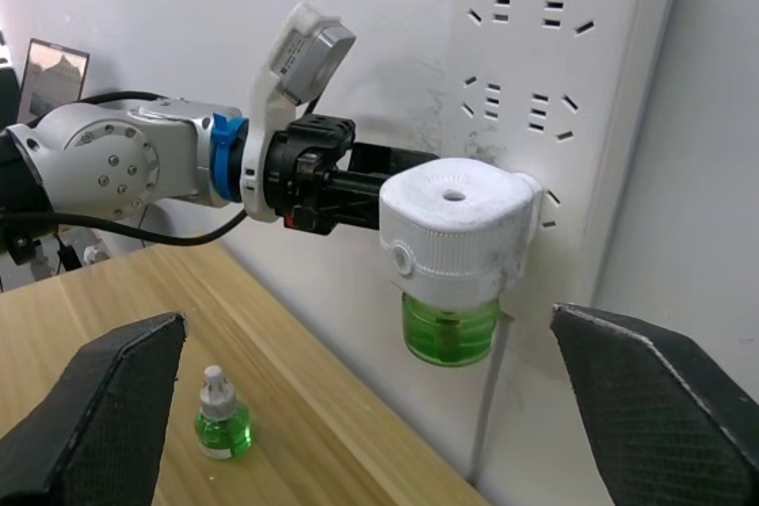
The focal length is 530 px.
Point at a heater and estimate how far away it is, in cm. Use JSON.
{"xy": [454, 224], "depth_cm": 19.6}
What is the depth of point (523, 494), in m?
0.380
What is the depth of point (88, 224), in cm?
27.0
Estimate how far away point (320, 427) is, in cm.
42.8
